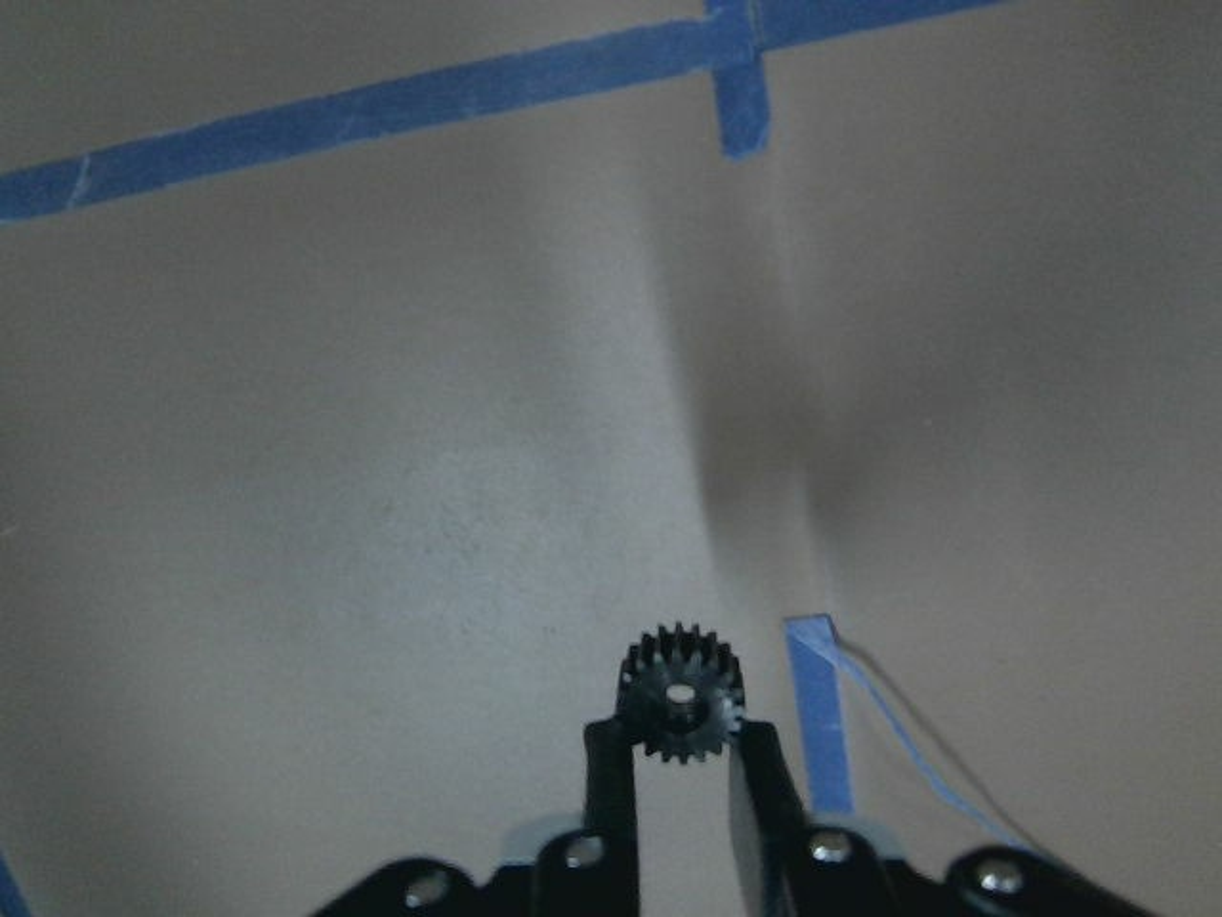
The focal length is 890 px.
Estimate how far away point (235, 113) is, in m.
0.181
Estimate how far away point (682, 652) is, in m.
0.166
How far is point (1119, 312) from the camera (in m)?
0.175
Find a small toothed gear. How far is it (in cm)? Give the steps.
Location: (680, 698)
Edges: (680, 625), (680, 761)
Size in the image = 761 − 625 = 136 px
Real size ≈ 2.4 cm
Depth = focal length × real size / size in the image = 890 × 2.4 / 136 = 15.7 cm
